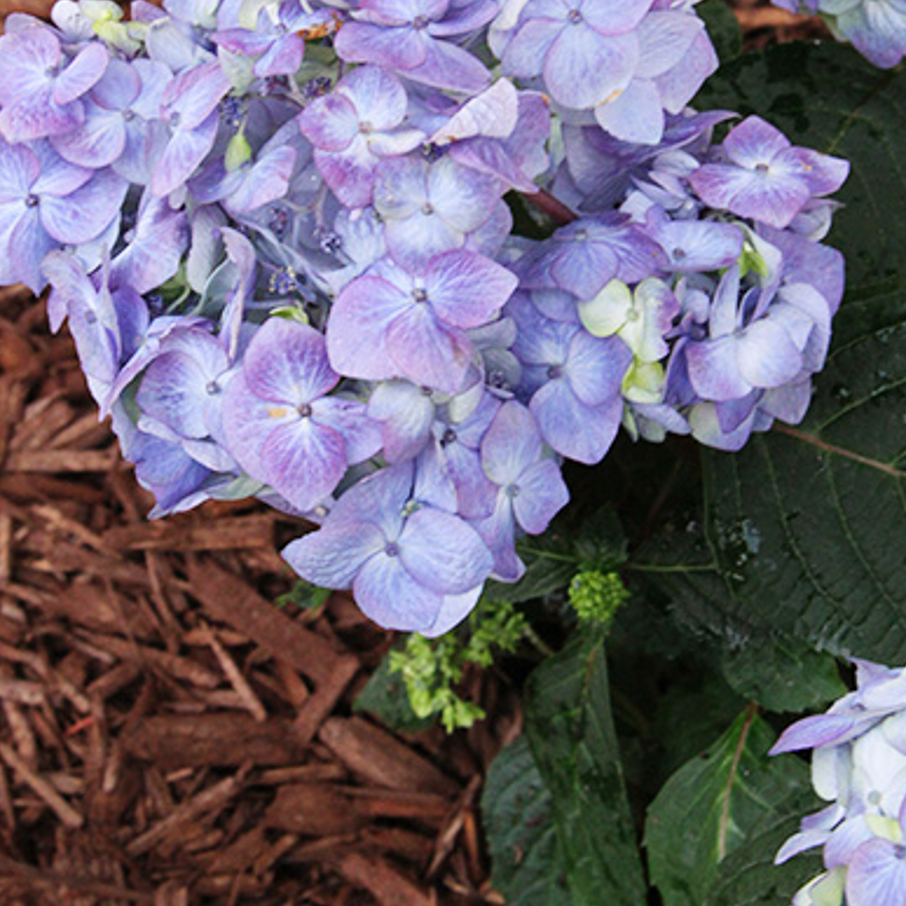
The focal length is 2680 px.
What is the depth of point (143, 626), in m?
0.861
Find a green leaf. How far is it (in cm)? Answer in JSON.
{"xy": [586, 785], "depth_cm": 72.5}
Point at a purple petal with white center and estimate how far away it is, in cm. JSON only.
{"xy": [284, 445], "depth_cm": 59.0}
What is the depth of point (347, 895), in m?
0.819
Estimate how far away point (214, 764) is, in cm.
83.6
